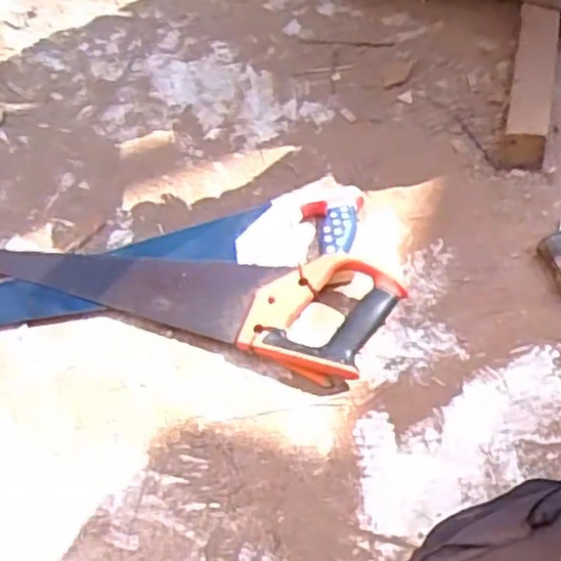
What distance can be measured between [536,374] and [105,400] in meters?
0.436

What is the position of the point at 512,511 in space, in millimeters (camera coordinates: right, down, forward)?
(166, 165, 522)

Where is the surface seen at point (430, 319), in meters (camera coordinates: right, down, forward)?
(0.159, 0.042, 0.776)

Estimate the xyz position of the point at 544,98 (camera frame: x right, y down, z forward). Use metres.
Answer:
(0.309, -0.213, 0.861)

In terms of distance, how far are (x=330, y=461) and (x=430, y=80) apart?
555 millimetres

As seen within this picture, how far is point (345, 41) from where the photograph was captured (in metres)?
1.061

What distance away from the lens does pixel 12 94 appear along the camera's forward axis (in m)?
1.062

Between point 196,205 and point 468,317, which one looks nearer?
point 468,317

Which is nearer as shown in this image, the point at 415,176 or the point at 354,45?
the point at 415,176

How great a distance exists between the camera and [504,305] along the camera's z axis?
30.68 inches

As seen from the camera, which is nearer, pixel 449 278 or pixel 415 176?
pixel 449 278

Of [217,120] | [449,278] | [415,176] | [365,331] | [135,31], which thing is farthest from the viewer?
[135,31]

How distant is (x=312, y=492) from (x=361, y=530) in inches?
2.21

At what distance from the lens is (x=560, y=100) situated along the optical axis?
0.945 m

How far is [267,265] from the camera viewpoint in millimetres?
832

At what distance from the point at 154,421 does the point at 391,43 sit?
64.2 centimetres

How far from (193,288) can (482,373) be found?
31.4 centimetres

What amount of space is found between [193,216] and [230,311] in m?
0.180

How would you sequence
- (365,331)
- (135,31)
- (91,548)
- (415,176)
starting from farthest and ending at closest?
(135,31) → (415,176) → (365,331) → (91,548)

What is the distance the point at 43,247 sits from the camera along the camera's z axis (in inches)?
34.48

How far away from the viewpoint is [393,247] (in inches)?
32.99

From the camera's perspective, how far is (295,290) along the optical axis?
30.37 inches

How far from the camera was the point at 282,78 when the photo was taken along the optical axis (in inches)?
40.50
